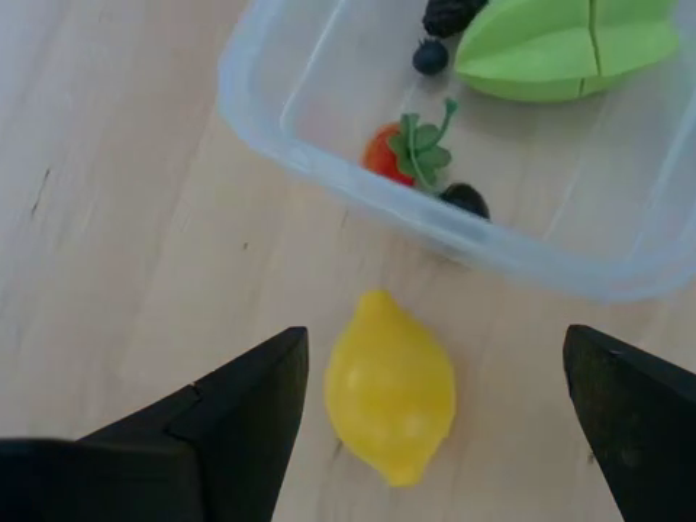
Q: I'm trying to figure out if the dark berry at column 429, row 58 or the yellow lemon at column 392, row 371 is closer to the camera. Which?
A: the yellow lemon
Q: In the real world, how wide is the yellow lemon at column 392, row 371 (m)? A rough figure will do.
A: 0.05 m
